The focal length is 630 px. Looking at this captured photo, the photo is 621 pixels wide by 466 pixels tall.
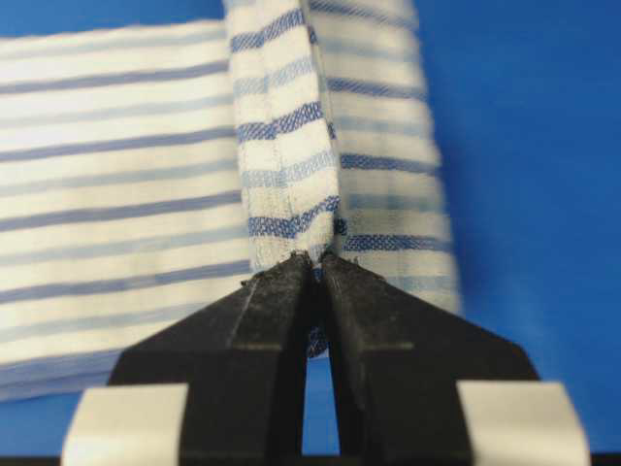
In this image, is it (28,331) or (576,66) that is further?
(576,66)

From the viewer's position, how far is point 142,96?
0.830 ft

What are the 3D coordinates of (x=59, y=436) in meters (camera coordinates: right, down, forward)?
(-0.088, 0.069, 0.225)

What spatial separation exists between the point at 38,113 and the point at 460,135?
173 millimetres

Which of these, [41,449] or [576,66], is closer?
[41,449]

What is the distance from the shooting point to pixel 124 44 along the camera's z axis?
25.9 centimetres

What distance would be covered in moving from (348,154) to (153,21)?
0.101 meters

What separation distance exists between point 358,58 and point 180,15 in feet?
0.257

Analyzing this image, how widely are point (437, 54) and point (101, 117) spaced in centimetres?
14.6

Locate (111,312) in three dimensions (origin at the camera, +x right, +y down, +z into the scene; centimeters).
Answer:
(-7.1, 2.6, 23.0)

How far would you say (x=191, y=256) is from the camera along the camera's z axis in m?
0.237

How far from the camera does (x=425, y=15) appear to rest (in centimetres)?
28.4

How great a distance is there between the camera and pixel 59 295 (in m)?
0.231

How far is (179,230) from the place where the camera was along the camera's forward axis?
0.786 feet

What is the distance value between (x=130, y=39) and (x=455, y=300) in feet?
0.558

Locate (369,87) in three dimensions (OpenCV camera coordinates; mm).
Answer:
(27, -66, 269)

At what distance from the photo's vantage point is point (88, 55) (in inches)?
10.09

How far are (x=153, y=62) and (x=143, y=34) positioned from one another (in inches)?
0.62

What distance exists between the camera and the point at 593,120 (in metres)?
0.278

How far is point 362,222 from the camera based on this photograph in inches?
9.95
